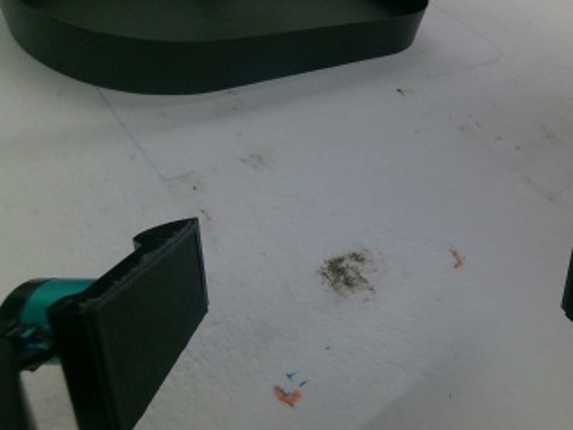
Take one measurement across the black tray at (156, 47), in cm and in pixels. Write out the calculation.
True size ≈ 23.9 cm
Edge pixels: (24, 46), (405, 46)
Size in pixels = 405 − 24 = 381 px
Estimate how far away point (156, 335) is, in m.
0.070
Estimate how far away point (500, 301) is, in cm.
17.5
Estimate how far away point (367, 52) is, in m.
0.282
